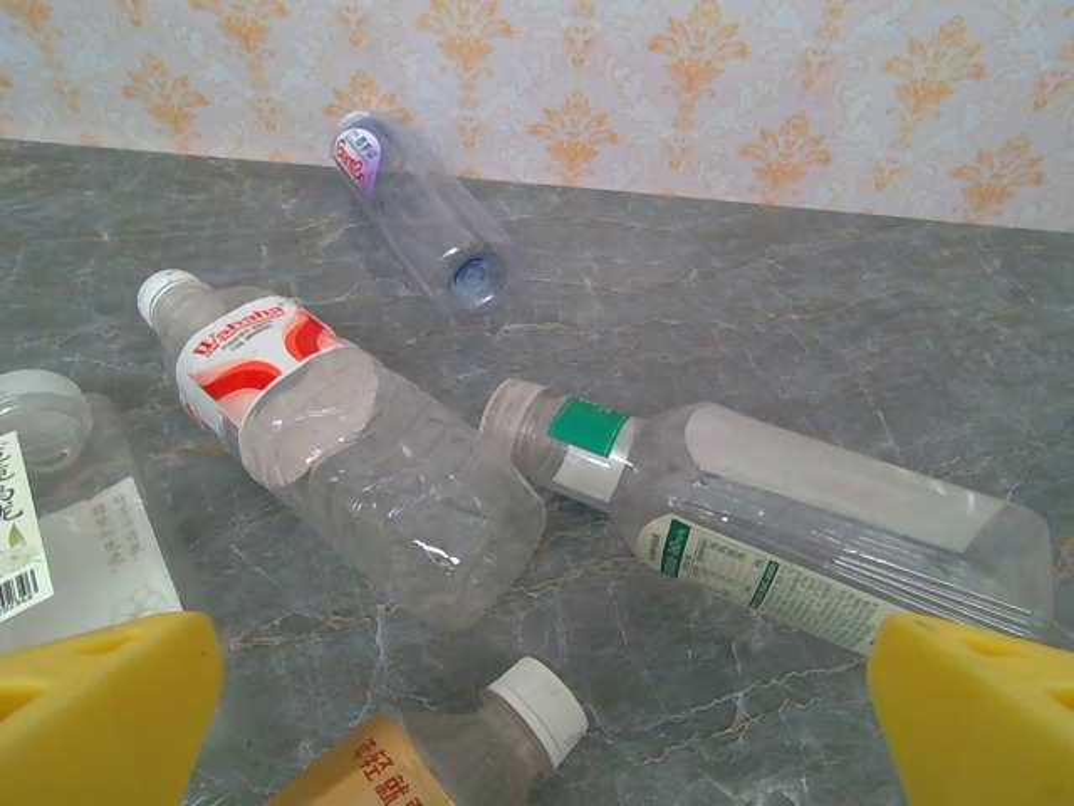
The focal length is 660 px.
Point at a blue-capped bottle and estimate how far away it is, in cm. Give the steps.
Position in the image: (433, 225)
Edges: (386, 240), (456, 179)
Span in pixels = √((456 - 386)² + (240 - 179)²) = 93 px
Physical span ≈ 5.2 cm
Depth = focal length × physical span / span in pixels = 660 × 5.2 / 93 = 36.9 cm
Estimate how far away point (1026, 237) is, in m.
0.452
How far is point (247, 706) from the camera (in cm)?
23.1
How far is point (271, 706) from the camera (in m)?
0.232
